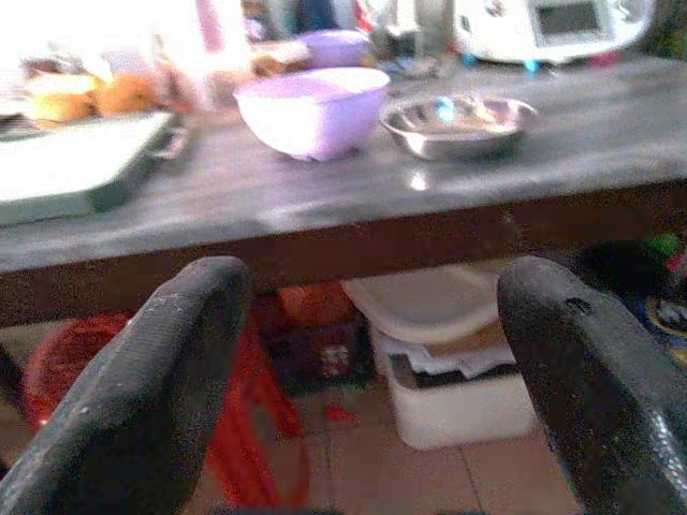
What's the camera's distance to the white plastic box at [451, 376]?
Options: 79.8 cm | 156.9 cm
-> 79.8 cm
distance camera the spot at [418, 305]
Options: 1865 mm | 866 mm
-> 866 mm
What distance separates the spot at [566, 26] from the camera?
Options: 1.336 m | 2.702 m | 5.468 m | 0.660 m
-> 0.660 m
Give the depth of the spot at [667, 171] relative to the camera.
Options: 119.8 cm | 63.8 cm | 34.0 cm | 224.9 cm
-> 34.0 cm
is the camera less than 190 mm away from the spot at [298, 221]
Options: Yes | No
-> No
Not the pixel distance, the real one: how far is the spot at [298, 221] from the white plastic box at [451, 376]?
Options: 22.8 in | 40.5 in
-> 22.8 in
